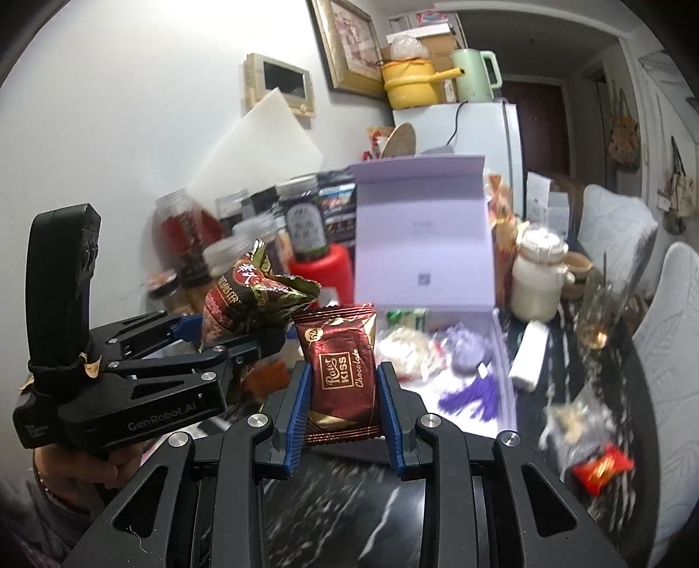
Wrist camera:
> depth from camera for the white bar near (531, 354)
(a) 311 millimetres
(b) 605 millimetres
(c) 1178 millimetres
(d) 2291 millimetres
a
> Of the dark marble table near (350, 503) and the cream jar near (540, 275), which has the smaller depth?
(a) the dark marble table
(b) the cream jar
a
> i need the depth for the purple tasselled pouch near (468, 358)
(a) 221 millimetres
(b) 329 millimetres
b
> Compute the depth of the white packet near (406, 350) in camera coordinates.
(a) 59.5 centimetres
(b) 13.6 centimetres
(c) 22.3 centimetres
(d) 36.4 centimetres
d
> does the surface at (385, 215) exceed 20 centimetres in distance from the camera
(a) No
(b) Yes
b
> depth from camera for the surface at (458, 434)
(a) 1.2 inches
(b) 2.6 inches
b
